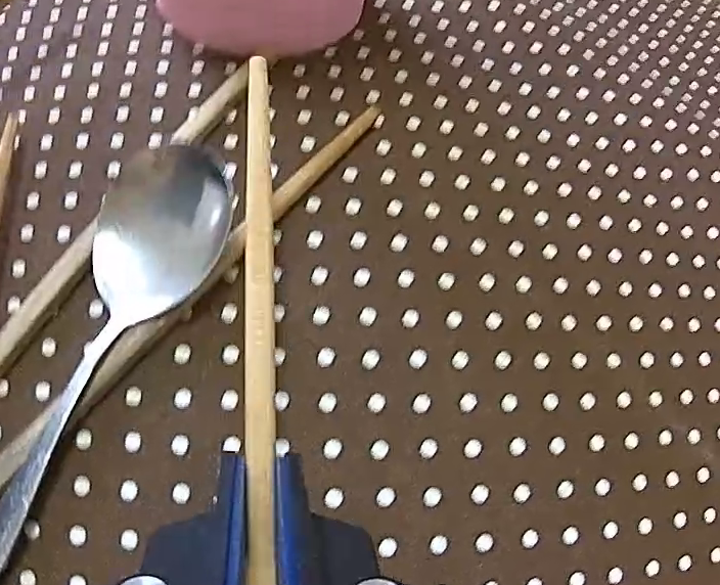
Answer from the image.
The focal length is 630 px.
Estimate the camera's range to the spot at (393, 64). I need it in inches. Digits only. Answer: 8.5
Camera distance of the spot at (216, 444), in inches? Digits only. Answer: 5.6
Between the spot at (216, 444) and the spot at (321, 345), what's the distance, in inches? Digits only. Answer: 1.4
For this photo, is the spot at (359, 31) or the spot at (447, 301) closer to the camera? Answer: spot at (447, 301)
